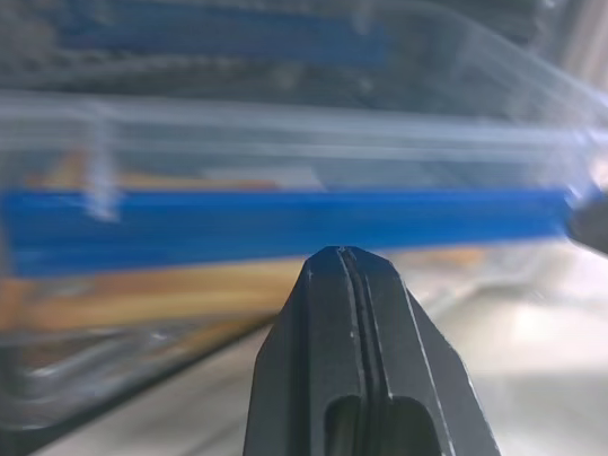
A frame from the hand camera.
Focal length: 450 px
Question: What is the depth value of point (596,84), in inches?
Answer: Approx. 7.5 in

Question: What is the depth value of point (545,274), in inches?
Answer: Approx. 9.2 in

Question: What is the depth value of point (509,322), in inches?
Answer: Approx. 8.1 in

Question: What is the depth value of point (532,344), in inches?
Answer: Approx. 7.8 in

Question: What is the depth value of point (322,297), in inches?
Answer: Approx. 2.8 in

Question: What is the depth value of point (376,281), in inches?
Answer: Approx. 2.9 in

